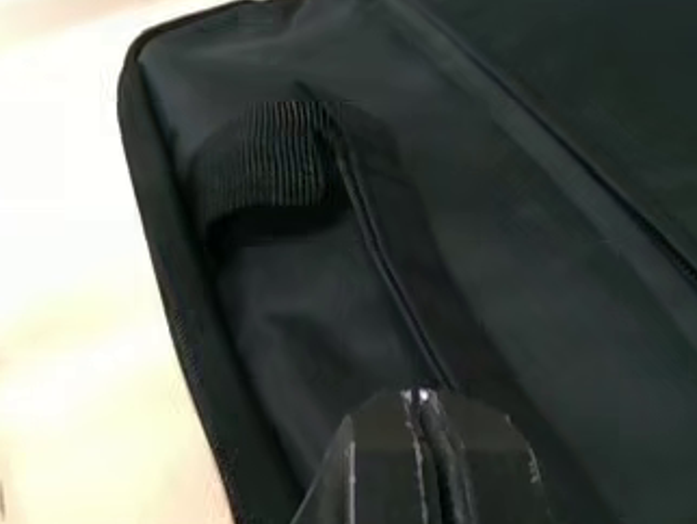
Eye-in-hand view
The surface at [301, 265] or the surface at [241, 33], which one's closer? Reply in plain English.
The surface at [301, 265] is closest.

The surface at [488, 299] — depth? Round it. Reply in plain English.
Looks like 20 cm.

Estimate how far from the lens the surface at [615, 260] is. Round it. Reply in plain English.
20 cm from the camera.

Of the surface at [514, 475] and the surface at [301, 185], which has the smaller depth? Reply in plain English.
The surface at [514, 475] is the nearer one.

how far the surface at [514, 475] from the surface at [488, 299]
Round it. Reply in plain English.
Straight line: 13 cm.

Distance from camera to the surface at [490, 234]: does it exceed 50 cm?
No.

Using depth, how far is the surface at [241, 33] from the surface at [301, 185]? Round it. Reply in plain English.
My estimate is 10 cm.

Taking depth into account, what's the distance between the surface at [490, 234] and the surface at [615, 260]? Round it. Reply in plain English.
approx 3 cm

